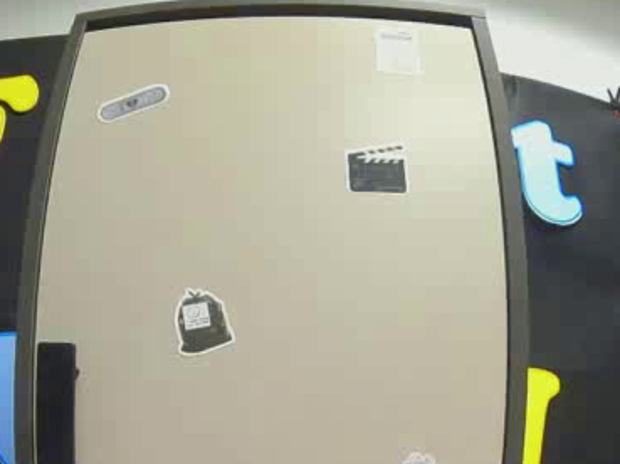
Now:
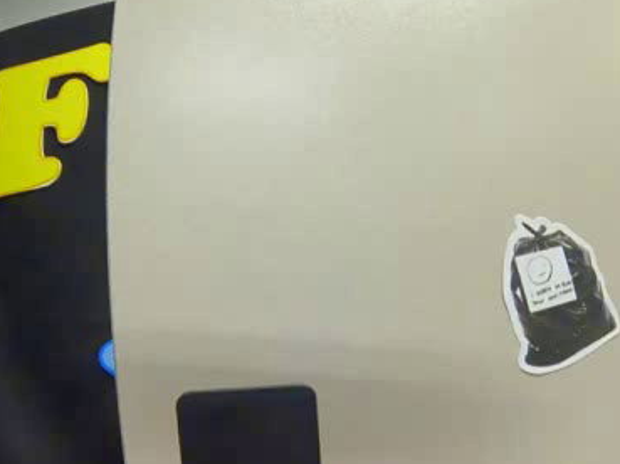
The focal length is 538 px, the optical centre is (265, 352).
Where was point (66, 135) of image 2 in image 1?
out of view
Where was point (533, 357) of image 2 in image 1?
[183, 346]
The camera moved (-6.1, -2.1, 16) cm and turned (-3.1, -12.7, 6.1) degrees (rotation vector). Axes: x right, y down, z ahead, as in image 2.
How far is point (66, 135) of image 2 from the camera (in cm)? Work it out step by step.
In image 1: out of view, so can't triangulate
Estimated depth ≈ 75.5 cm
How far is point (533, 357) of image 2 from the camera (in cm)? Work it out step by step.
In image 1: (183, 346)
Lens distortion: too large to triangulate
Estimated depth ≈ 14.8 cm
